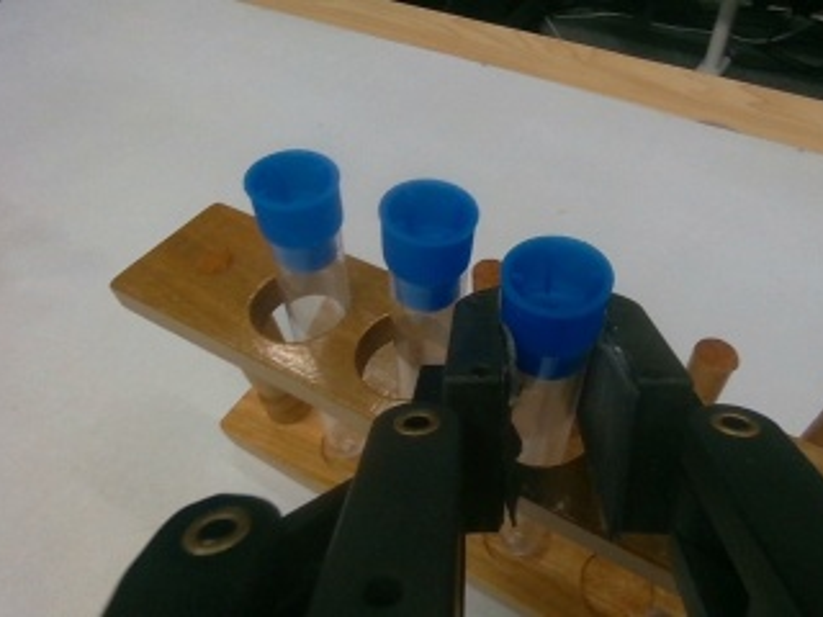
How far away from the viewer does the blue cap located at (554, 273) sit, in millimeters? 75 mm
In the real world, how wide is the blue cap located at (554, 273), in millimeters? 13 mm
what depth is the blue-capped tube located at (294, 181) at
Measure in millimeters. 101 mm
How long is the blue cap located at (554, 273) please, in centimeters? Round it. 2 cm
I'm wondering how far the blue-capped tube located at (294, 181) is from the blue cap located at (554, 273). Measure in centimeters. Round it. 5 cm
